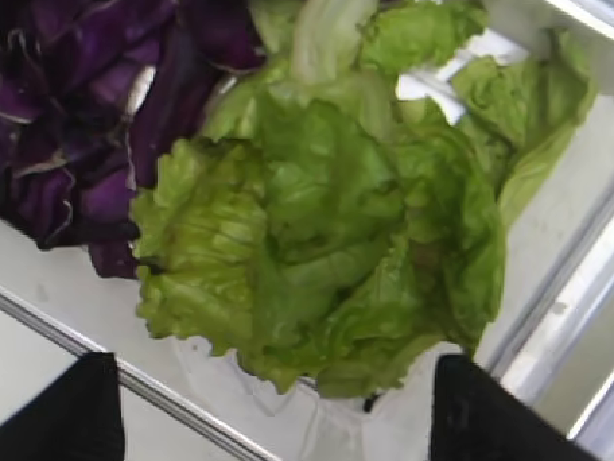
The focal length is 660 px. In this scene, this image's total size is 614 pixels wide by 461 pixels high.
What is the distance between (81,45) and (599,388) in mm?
184

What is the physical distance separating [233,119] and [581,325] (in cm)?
12.0

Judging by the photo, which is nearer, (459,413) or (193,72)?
(459,413)

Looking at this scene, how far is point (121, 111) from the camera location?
0.629 ft

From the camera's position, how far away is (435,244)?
18.5cm

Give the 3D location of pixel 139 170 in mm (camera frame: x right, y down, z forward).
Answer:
(-49, -18, 191)

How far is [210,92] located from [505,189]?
87 mm

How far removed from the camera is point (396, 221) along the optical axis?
169 millimetres

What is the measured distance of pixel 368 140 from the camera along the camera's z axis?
160 mm

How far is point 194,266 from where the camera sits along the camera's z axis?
0.600 ft

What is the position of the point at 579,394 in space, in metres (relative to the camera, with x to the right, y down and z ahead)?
(0.083, 0.050, 0.206)

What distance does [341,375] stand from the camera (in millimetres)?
179

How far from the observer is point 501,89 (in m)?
0.189

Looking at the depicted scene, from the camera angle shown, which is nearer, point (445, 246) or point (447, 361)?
point (447, 361)

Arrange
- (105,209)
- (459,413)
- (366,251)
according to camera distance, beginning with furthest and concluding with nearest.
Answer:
1. (105,209)
2. (366,251)
3. (459,413)

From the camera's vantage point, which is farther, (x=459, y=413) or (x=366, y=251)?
(x=366, y=251)

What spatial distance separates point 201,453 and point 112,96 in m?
0.117

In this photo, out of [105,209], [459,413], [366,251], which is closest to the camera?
[459,413]

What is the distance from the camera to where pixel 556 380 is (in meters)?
0.206

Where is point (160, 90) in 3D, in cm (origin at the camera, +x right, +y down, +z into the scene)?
(-4.2, -4.0, 18.7)

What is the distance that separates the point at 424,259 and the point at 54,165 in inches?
4.33

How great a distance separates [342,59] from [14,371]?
14.6 centimetres

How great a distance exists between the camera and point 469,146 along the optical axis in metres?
0.183
